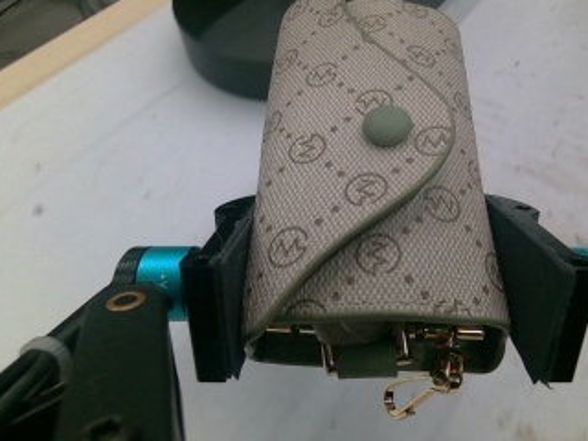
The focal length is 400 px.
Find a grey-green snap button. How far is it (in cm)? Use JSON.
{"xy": [386, 122], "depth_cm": 8.6}
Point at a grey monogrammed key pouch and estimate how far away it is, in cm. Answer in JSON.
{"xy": [372, 254], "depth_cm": 8.0}
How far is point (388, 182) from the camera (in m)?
0.082
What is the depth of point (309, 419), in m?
0.156
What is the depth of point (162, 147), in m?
0.237
